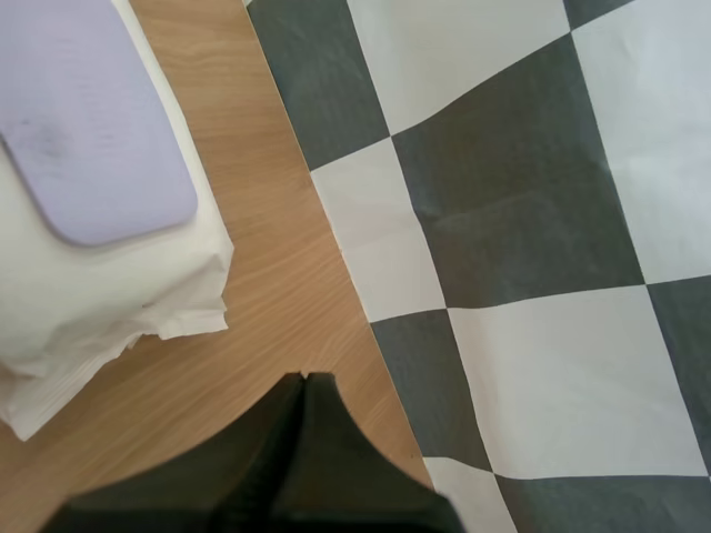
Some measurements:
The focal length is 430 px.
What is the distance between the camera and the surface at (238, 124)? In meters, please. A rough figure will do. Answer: Approx. 0.34 m.
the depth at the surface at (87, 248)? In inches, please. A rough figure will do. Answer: Approx. 6 in.
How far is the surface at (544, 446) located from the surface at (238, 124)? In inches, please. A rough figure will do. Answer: Approx. 14 in.
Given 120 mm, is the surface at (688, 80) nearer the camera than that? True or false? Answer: False.
